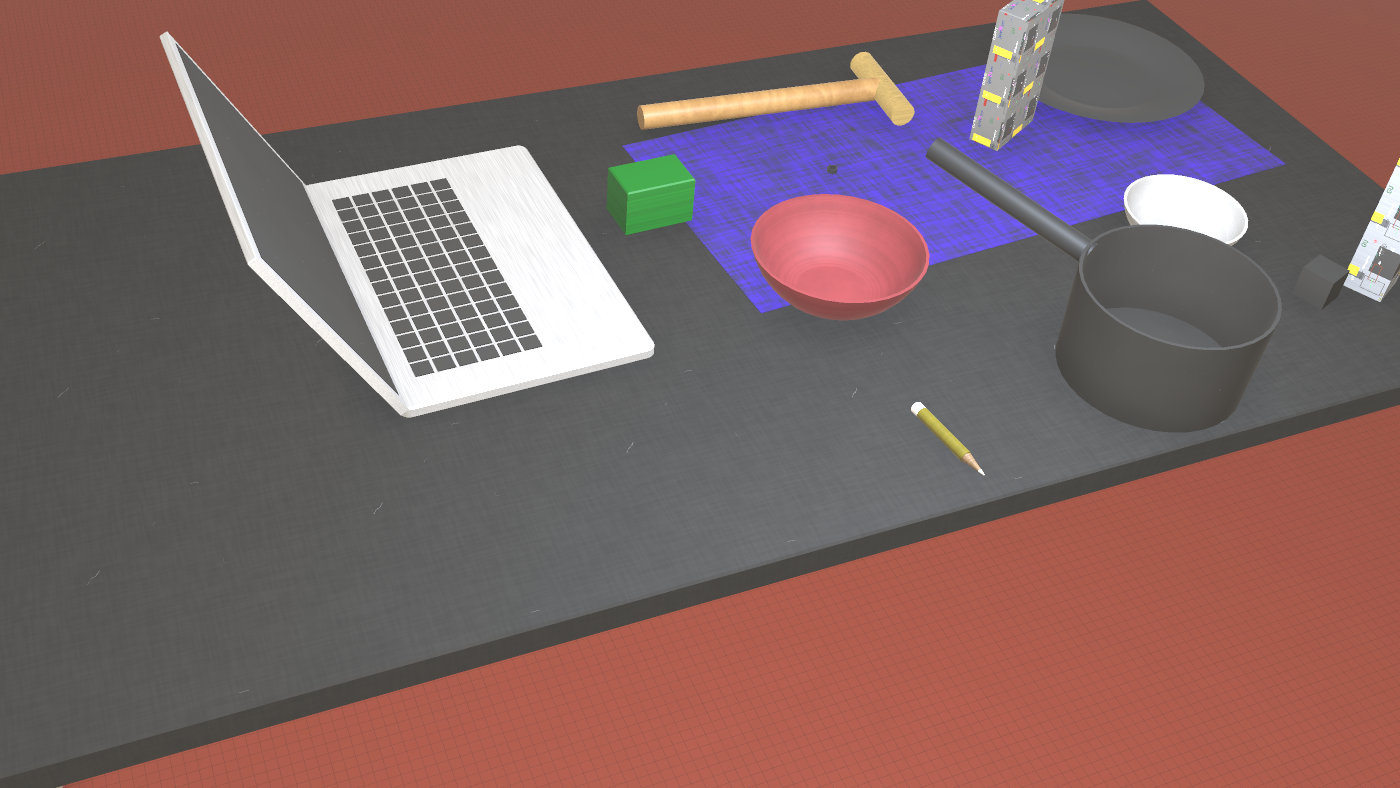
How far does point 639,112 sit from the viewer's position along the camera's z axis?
5.002 ft

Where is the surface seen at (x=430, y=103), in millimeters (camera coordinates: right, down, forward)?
(-496, -535, 2711)

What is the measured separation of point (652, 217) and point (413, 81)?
1514 mm

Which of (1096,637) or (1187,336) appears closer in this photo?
(1187,336)

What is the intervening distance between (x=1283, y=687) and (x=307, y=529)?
51.61 inches

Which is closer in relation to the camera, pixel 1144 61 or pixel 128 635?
pixel 128 635

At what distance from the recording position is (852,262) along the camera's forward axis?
1380 millimetres

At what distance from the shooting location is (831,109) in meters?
1.588

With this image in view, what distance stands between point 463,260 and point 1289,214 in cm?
83.7

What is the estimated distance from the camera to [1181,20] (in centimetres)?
317.0

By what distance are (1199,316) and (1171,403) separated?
0.154 metres

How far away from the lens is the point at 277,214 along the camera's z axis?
3.893 feet

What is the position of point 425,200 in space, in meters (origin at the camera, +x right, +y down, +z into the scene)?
(-0.259, -0.183, 1.391)

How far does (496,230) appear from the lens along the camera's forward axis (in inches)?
53.81

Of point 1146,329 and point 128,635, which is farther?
point 1146,329

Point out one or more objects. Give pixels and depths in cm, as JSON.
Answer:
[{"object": "block", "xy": [650, 194], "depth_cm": 137.4}, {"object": "plate", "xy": [1118, 72], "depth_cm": 168.5}]

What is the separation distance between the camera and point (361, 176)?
4.639 ft

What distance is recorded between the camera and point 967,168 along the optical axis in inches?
51.73
